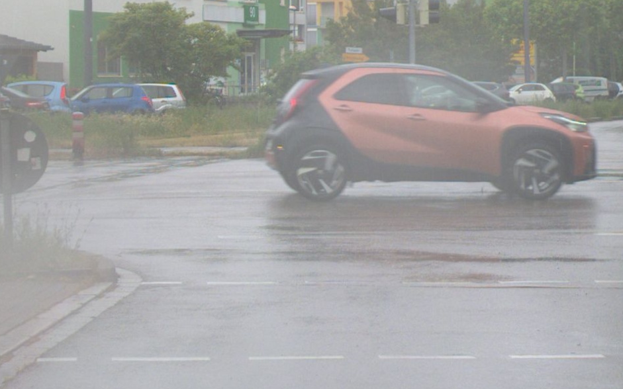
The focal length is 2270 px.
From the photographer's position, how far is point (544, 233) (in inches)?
816

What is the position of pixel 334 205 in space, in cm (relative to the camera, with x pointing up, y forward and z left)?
(-11, 2453, -24)

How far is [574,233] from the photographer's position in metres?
20.9

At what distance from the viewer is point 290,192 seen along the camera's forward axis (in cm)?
2507

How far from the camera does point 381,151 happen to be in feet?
82.6

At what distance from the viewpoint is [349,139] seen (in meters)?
25.2

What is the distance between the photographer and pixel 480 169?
1004 inches

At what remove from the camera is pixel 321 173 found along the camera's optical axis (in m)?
25.2

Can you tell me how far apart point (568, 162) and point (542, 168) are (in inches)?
13.3

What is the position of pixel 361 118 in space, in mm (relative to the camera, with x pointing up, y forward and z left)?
(846, 25205, -563)

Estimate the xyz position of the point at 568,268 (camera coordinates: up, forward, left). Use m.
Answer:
(-0.56, 17.36, -1.96)

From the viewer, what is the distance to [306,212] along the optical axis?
23.6m

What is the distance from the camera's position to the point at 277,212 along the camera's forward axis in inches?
931
